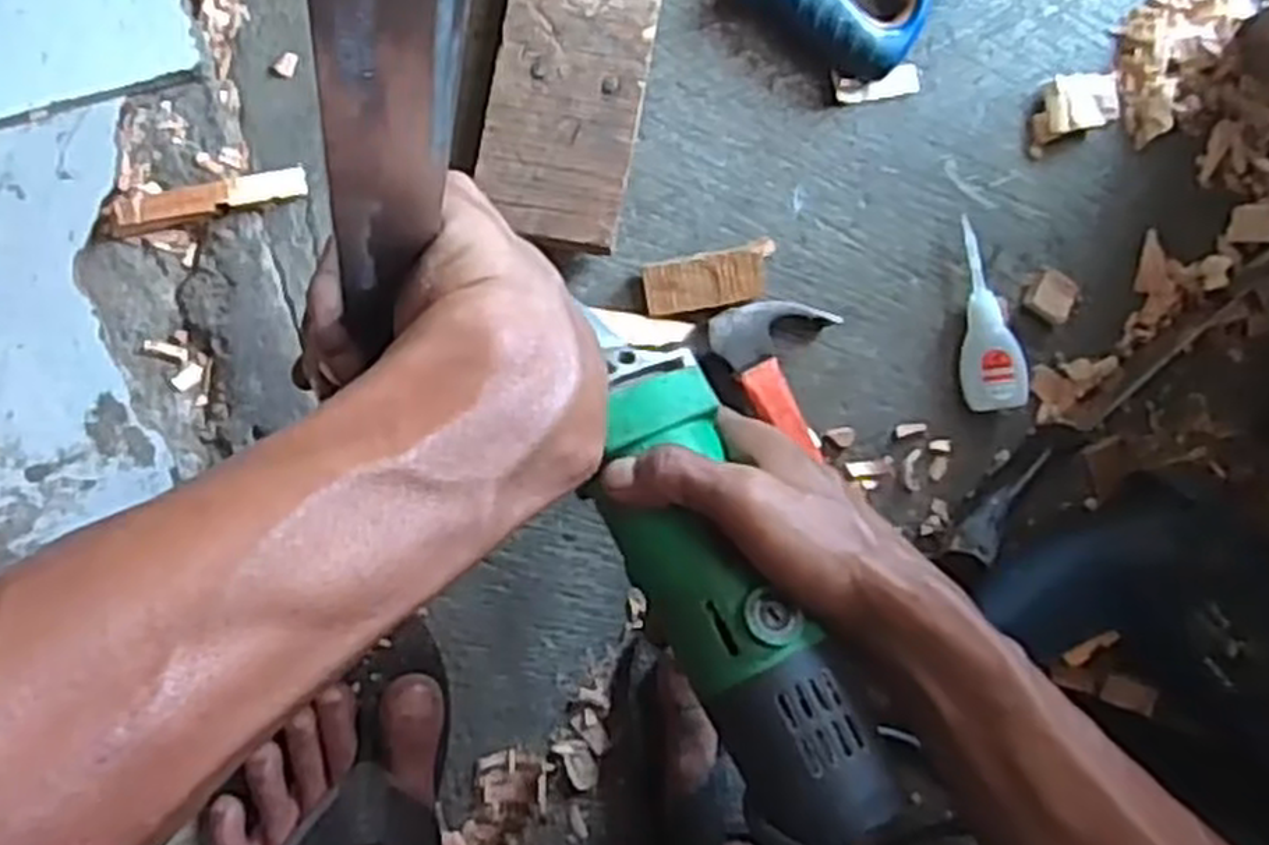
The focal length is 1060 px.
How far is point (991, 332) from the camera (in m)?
0.59
